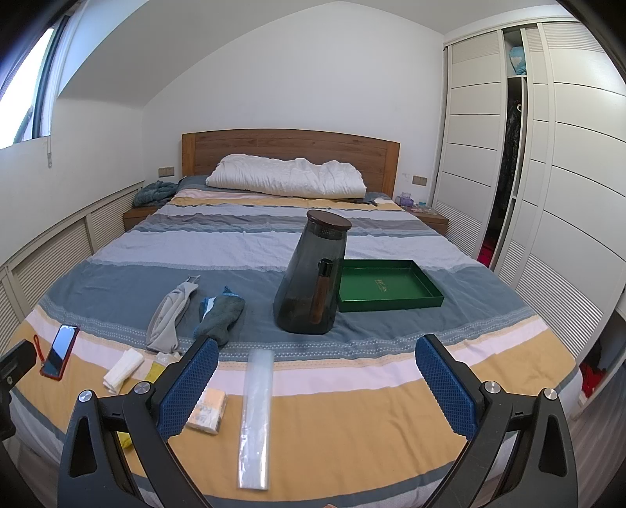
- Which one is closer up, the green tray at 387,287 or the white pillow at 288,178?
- The green tray sits closer.
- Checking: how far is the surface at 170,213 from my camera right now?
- It's about 1.01 metres away.
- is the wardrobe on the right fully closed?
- no, there's a gap between its doors and you can see inside.
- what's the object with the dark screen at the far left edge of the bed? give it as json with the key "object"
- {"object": "smartphone"}
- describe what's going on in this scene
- this is a bedroom with white walls and a sloped ceiling, seen from the foot of a bed with striped bedding. several household items are spread out on the bed, and two black gripper fingers with blue pads reach in from the bottom. there's a window on the left and a white wardrobe on the right.
